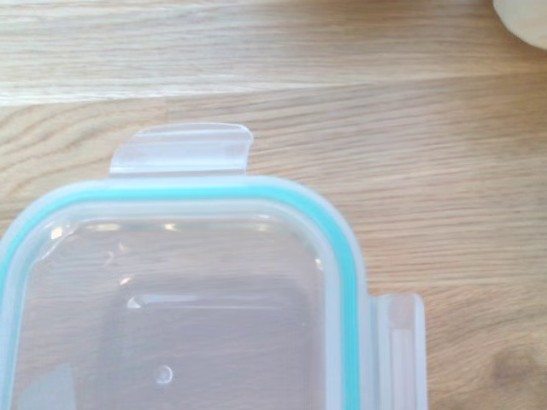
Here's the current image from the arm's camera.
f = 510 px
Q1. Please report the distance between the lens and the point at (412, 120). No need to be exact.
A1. 25 cm

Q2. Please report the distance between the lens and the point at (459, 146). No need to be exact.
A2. 24 cm

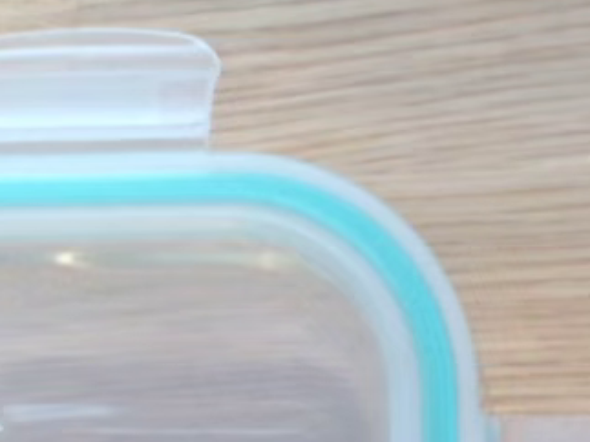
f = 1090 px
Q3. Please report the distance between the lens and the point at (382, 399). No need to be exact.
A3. 22 cm

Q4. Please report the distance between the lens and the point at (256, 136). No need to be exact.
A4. 24 cm

